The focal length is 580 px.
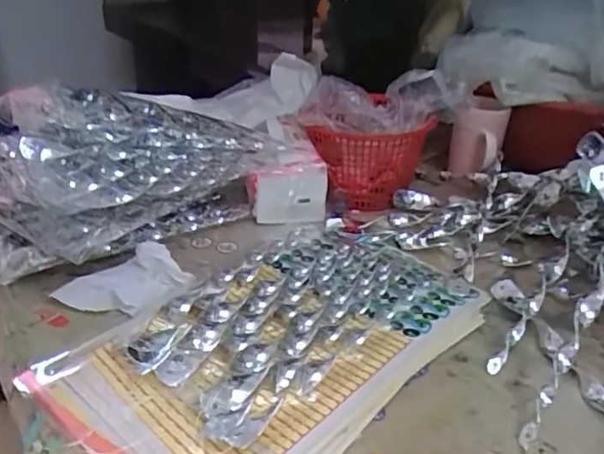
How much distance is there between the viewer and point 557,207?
0.714 metres

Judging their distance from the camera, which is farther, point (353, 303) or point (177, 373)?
point (353, 303)

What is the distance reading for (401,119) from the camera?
2.548 feet

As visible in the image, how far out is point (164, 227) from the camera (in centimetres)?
72.0

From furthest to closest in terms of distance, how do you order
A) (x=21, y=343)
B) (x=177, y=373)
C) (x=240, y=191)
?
(x=240, y=191), (x=21, y=343), (x=177, y=373)

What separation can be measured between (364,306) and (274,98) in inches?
19.23

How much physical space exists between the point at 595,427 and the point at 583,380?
0.165ft

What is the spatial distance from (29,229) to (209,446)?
0.325 metres

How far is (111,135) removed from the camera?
65.0cm

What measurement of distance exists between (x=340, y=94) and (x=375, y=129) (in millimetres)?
76

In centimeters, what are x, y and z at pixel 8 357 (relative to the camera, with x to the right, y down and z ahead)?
(-26.7, 11.9, 52.7)

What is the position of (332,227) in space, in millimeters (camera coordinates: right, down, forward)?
(40, 1, 746)

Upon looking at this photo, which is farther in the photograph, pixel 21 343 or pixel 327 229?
pixel 327 229

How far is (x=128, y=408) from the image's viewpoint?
465 millimetres

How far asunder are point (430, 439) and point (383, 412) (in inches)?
1.68

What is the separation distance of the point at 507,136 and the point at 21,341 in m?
0.719

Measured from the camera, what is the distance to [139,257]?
65.9 cm

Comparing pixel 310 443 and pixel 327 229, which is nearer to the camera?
pixel 310 443

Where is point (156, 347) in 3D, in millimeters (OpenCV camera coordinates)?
(-128, 106, 507)

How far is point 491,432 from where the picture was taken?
1.538ft

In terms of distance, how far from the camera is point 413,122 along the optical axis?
768 mm

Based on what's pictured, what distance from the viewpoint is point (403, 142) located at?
0.773m

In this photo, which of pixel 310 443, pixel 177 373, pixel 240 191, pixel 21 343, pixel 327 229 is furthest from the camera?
pixel 240 191
